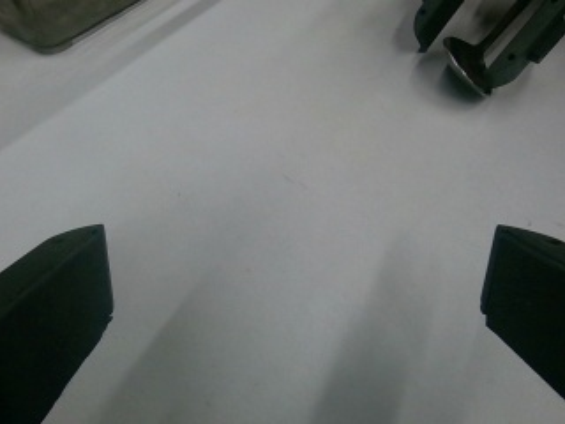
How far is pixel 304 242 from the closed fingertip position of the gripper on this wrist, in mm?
24

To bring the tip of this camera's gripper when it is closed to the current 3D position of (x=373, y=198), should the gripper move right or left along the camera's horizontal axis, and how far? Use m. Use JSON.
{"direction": "right", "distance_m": 0.032}

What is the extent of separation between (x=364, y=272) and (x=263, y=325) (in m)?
0.040

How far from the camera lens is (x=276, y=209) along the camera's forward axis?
144 mm

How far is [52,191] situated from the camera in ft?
0.441

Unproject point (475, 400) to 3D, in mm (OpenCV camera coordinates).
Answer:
(57, 56, 115)

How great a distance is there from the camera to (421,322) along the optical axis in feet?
0.416

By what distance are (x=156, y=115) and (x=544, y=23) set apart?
170 mm

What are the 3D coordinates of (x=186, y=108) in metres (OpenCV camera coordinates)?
(-0.043, -0.046, 0.167)

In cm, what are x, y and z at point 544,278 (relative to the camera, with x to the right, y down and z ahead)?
(4.8, 1.2, 7.2)

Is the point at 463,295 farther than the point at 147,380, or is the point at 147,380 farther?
the point at 463,295

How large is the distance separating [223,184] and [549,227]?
0.130 meters

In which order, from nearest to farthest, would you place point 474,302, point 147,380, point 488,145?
point 147,380, point 474,302, point 488,145

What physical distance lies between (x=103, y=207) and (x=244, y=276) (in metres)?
0.057

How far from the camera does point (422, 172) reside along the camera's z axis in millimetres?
165

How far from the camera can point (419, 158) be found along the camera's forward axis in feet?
0.556

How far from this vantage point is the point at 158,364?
0.108m

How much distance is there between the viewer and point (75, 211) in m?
0.131

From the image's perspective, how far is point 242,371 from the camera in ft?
0.362

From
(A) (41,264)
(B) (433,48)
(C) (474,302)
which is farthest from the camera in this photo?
(B) (433,48)

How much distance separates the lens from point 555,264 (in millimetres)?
70

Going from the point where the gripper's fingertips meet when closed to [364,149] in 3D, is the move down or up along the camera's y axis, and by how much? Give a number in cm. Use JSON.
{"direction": "up", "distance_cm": 3.5}

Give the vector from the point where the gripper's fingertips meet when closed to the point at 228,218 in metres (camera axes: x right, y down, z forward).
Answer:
(-0.023, -0.005, 0.025)

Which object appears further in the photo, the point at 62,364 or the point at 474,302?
the point at 474,302

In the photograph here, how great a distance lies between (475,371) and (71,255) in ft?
0.389

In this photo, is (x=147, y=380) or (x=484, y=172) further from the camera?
(x=484, y=172)

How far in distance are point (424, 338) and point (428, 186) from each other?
0.064 meters
